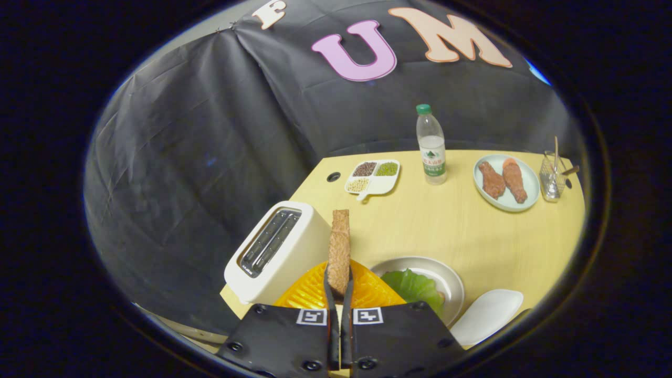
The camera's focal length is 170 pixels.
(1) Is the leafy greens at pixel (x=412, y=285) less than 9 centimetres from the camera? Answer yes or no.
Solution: no
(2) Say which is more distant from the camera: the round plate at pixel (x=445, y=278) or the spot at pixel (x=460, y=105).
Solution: the spot at pixel (x=460, y=105)
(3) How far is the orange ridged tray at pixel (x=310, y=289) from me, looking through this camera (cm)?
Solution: roughly 8.9 centimetres
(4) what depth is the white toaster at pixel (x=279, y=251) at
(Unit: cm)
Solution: roughly 21.3 centimetres
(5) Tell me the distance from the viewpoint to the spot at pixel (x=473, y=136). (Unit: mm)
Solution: roughly 440 millimetres
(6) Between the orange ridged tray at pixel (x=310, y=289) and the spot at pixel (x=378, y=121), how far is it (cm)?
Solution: roughly 67.3 centimetres
